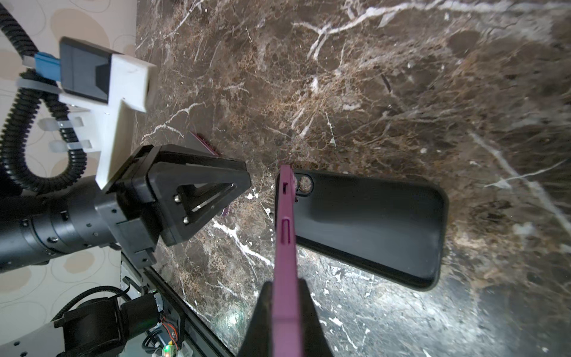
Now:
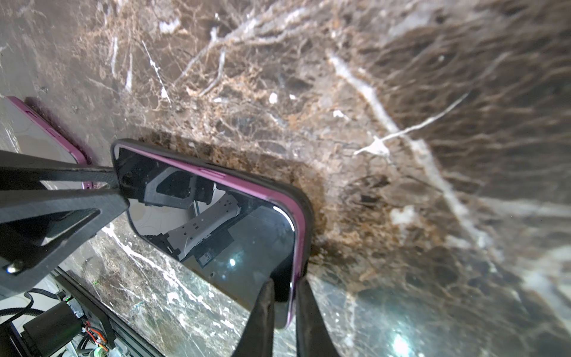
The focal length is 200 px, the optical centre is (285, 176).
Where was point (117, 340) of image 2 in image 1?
[185, 342]
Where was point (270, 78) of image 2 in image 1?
[423, 139]
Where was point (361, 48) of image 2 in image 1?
[492, 131]
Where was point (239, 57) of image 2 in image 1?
[401, 126]
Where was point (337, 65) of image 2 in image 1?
[475, 137]
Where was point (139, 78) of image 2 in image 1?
[313, 131]
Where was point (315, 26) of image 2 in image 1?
[460, 117]
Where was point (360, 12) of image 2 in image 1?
[492, 114]
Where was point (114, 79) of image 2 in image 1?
[291, 129]
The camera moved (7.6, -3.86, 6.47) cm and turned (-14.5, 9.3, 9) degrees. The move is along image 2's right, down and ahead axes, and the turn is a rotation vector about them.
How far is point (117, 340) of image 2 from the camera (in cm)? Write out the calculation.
Same point in image 1: (185, 342)
Lens distortion: small, but non-square pixels can throw off triangulation
Depth ≈ 33.5 cm
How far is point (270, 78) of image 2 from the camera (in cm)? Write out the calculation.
Same point in image 1: (423, 139)
Lens distortion: small, but non-square pixels can throw off triangulation
Depth ≈ 8.4 cm
